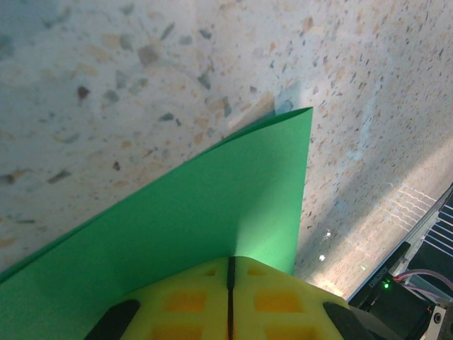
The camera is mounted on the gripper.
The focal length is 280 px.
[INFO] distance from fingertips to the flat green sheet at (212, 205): 0.03 metres
